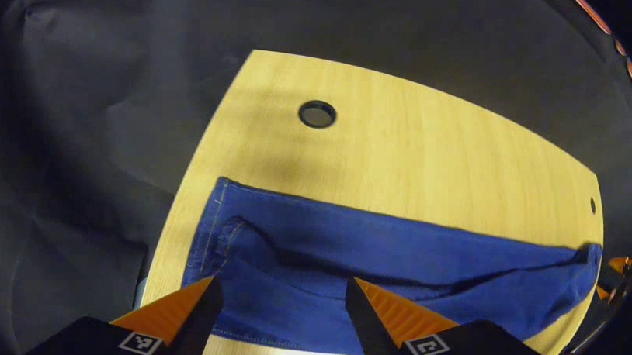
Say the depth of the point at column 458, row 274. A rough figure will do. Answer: Maybe 28 centimeters.
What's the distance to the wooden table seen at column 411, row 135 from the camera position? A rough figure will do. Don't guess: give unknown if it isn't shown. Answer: 38 centimeters, roughly.
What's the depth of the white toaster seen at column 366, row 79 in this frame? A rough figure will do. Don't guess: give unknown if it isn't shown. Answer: unknown
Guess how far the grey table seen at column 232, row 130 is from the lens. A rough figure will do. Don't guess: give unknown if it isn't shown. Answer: unknown
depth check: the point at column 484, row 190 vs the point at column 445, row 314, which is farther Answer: the point at column 484, row 190
